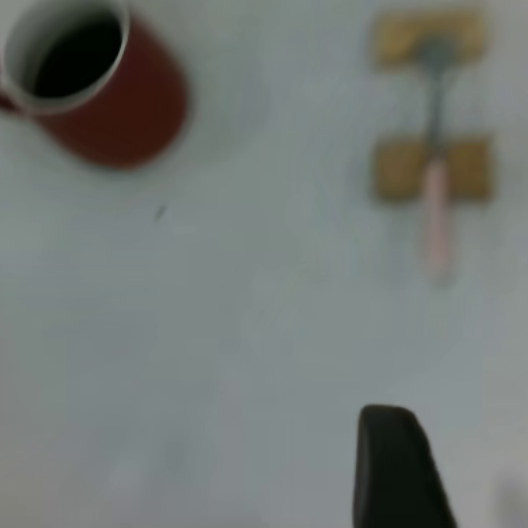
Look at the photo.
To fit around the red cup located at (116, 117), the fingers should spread 4.5 inches.
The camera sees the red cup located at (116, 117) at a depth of 18.6 inches.
